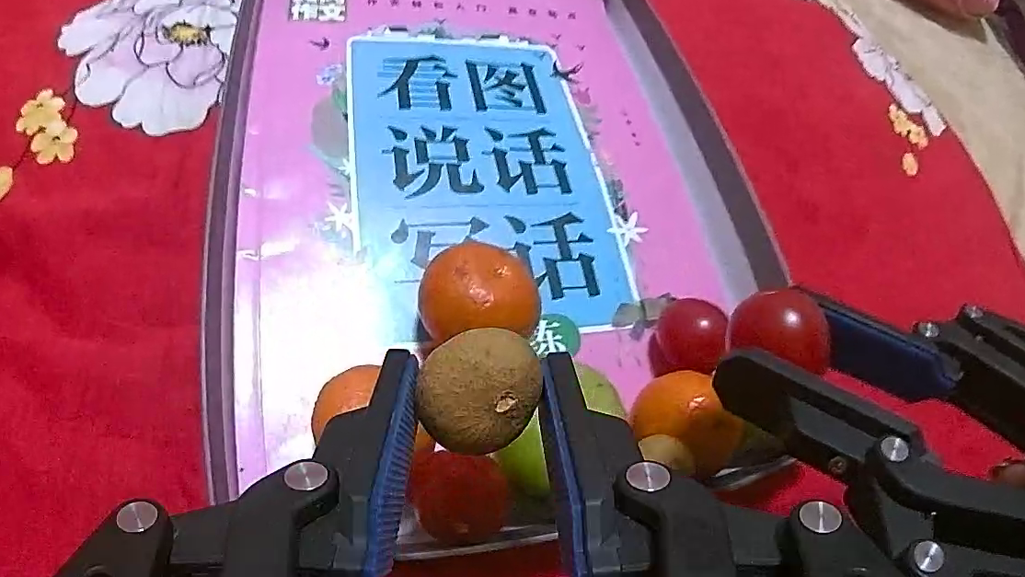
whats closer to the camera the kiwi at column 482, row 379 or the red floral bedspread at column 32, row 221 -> The kiwi.
